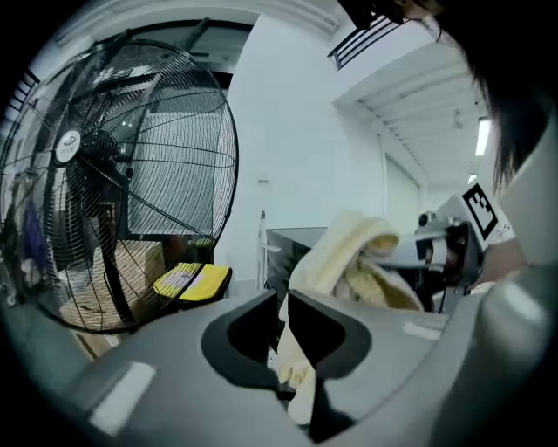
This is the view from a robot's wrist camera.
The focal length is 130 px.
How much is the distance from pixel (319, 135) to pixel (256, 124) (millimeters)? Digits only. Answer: 649
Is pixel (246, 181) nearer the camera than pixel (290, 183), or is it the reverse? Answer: pixel (246, 181)
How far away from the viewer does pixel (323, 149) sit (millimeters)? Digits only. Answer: 1193
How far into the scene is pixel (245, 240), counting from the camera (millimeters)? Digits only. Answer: 970
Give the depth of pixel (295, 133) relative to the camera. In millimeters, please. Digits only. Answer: 1056
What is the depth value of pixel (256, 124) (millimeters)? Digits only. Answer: 913
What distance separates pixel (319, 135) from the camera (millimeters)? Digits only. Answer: 1165
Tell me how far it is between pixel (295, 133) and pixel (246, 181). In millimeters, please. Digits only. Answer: 653
